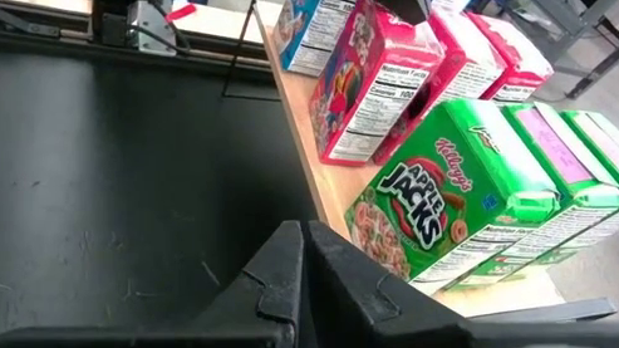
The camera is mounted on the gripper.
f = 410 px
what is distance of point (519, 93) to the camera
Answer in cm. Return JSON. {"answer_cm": 33.8}
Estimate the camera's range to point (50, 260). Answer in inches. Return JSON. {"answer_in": 13.6}
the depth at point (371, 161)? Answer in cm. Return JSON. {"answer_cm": 37.1}
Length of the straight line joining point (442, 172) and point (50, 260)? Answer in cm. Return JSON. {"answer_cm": 33.5}
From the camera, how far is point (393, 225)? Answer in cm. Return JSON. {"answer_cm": 26.4}
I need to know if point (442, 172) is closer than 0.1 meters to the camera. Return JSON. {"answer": false}
